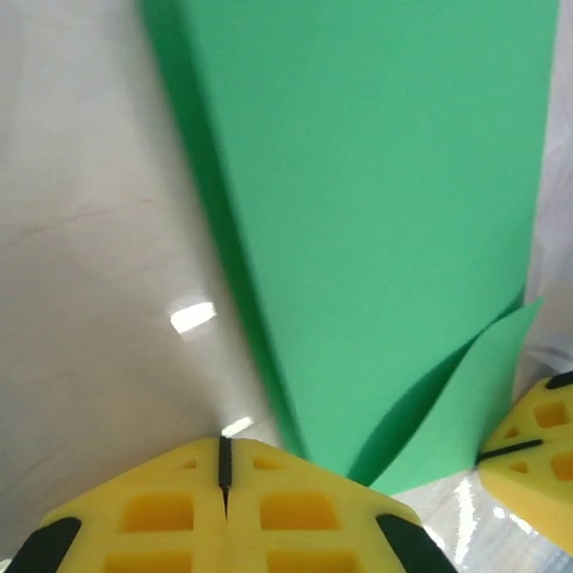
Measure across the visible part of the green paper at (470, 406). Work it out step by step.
True size: about 6.8 cm
Edge pixels: (414, 486), (533, 320)
Apparent size = sqrt((533 - 414)^2 + (486 - 320)^2) = 204 px
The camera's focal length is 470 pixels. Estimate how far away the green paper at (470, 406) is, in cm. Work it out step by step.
Distance from the camera = focal length * true size / apparent size = 470 * 6.8 / 204 = 15.7 cm
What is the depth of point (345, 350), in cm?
10.5
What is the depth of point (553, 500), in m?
0.144
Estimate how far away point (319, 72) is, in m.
0.077
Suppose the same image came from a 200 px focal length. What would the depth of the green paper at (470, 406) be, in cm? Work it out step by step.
Distance from the camera = focal length * true size / apparent size = 200 * 6.8 / 204 = 6.7 cm
